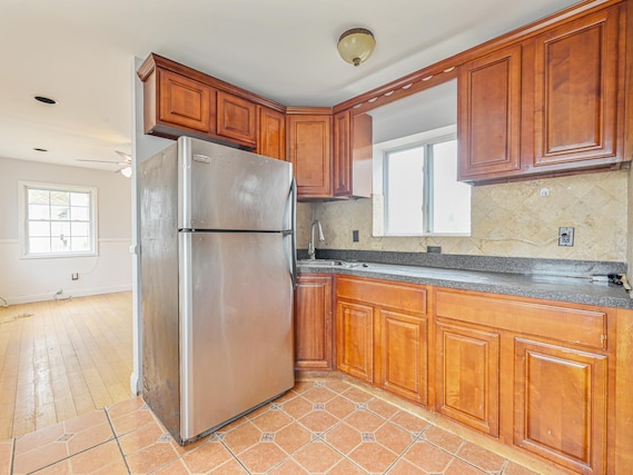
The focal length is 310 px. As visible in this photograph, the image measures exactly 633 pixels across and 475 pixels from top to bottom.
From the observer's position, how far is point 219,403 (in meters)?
1.79

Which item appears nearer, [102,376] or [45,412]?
[45,412]

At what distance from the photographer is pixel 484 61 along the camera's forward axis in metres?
1.86

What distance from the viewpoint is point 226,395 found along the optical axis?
71.7 inches

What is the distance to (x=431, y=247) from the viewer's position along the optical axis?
2.44m

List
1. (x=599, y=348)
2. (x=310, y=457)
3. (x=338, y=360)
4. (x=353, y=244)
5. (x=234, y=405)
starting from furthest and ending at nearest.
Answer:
(x=353, y=244) > (x=338, y=360) > (x=234, y=405) > (x=310, y=457) > (x=599, y=348)

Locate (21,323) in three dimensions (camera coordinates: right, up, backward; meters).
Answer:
(-3.76, -1.10, -4.03)

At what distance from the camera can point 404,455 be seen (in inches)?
61.9

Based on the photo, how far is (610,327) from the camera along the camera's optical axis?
1.25 metres

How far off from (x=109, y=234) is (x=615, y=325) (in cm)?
706

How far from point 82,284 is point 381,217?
569 centimetres

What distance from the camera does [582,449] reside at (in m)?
1.32

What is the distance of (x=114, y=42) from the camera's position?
2001 mm

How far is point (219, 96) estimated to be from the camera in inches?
92.6

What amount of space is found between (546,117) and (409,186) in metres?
1.26

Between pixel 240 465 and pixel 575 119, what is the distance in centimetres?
244

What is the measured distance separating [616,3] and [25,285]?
7.49m

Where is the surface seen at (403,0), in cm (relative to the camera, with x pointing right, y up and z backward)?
(45, 122, -158)

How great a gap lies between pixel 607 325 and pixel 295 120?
2510mm

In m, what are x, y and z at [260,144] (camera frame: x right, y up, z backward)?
(-0.47, 0.79, -2.61)

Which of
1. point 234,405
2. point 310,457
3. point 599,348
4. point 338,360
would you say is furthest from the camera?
point 338,360

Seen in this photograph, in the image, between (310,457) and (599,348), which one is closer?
(599,348)

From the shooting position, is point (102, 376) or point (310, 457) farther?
point (102, 376)
